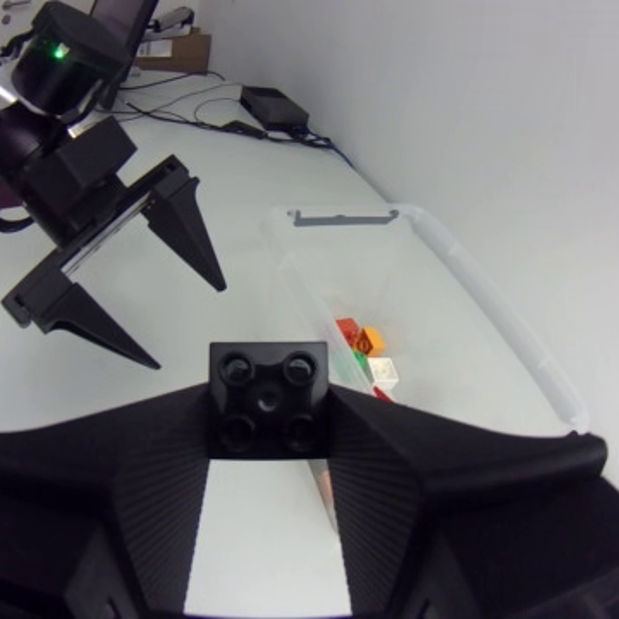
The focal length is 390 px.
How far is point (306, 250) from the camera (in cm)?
37.0
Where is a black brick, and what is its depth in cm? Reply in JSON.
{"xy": [270, 382], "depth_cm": 9.5}
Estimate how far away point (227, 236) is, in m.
0.585
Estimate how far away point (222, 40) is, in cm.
170.8
